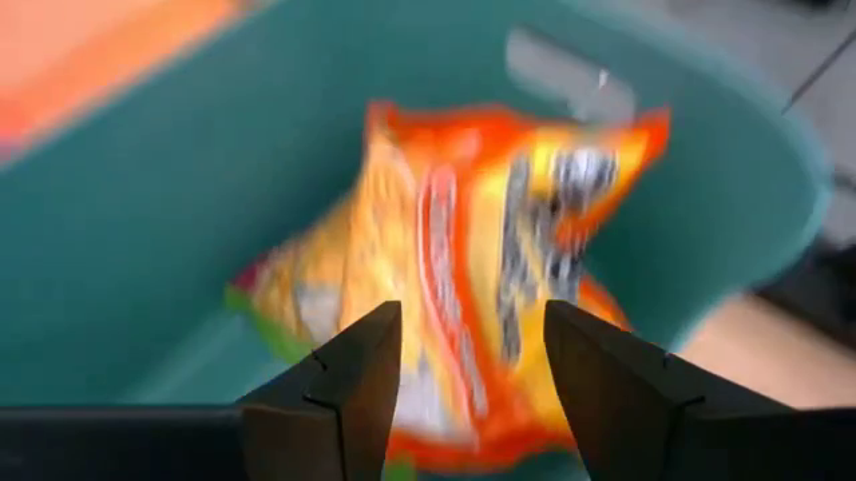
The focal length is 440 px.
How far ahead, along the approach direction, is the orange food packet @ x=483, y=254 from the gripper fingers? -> 3.3 centimetres
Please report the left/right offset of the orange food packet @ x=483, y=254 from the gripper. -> right by 0.6 centimetres
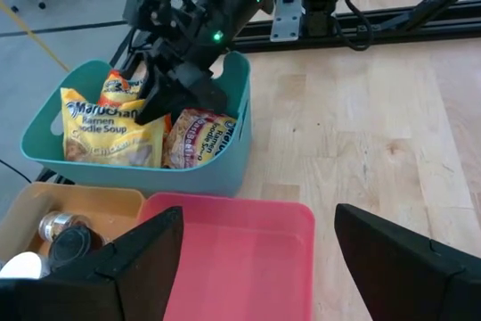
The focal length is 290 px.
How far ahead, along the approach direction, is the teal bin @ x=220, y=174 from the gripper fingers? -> 17.8 centimetres
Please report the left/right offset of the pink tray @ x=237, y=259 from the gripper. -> left by 0.3 centimetres
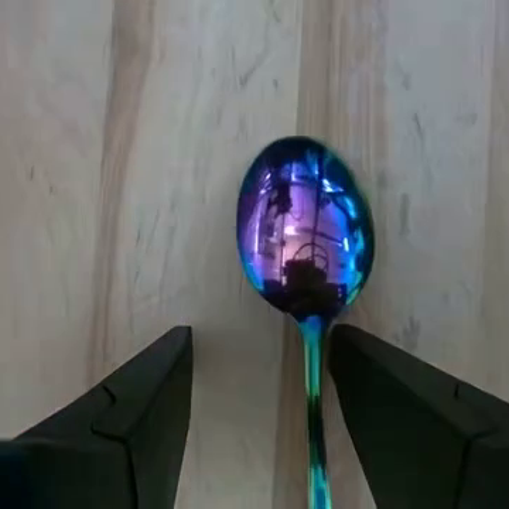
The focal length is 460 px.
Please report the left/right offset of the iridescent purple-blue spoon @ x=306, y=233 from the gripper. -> right by 0.8 centimetres
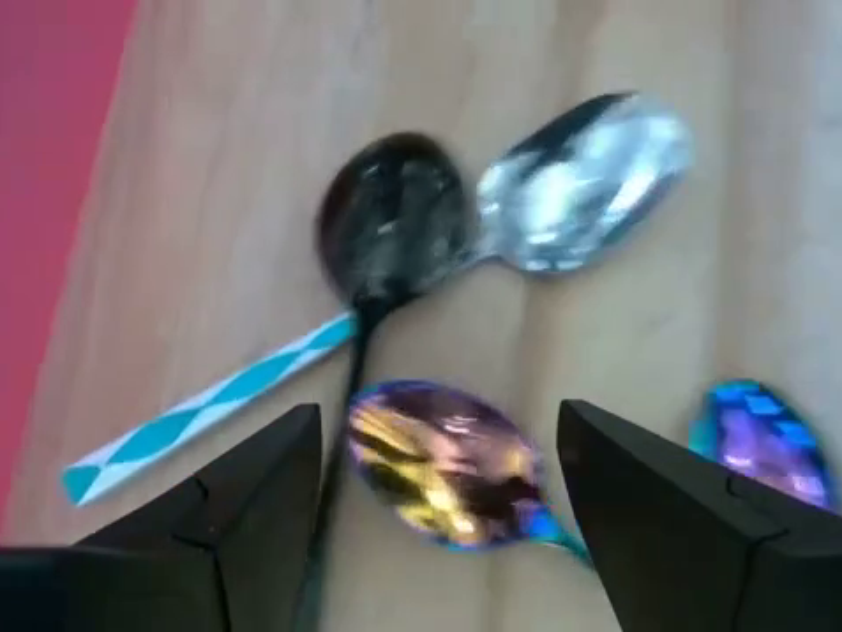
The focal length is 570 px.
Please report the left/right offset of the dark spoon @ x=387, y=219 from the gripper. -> left by 0.9 centimetres
